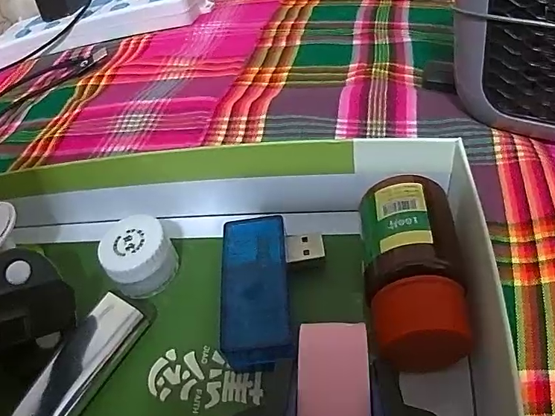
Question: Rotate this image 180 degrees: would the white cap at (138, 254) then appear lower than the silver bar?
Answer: Yes.

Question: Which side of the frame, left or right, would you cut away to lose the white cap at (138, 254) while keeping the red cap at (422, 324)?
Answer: Left.

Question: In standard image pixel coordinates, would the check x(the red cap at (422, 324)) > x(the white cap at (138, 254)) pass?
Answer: Yes.

